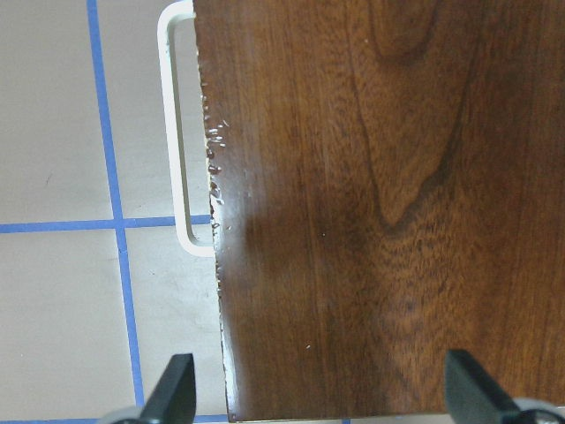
**Operator check: the whitish handle at (x=171, y=132) left or right of TCP?**
Aligning the TCP with the whitish handle at (x=171, y=132) requires a shift to the left.

**How far back from the lens is the whitish handle at (x=171, y=132)?**
The camera sees the whitish handle at (x=171, y=132) at a depth of 269mm.

